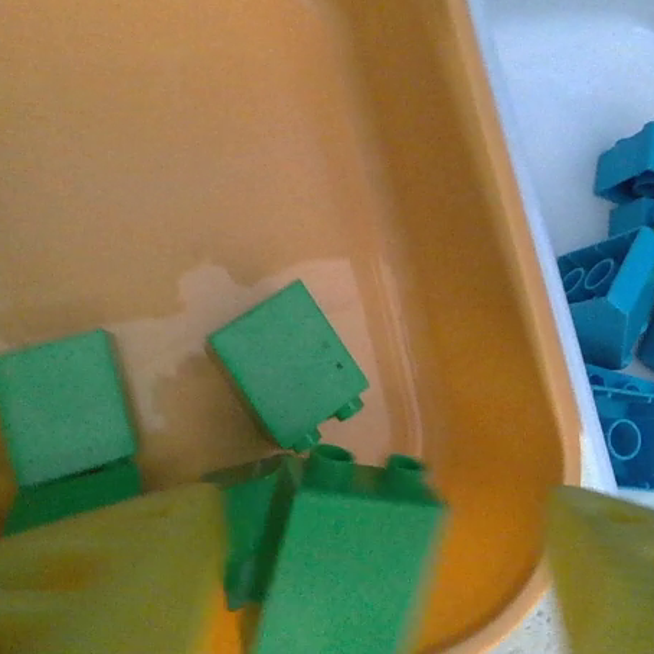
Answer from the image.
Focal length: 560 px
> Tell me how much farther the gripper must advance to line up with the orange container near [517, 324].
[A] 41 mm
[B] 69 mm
[B]
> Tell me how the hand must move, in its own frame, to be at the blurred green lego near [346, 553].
left 5 mm, down 1 mm, back 7 mm
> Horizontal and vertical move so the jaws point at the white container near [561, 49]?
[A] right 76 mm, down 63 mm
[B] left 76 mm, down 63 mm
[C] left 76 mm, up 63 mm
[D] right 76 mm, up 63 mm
[D]
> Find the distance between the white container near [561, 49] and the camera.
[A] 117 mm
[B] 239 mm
[B]
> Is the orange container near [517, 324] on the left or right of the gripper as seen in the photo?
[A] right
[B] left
[A]
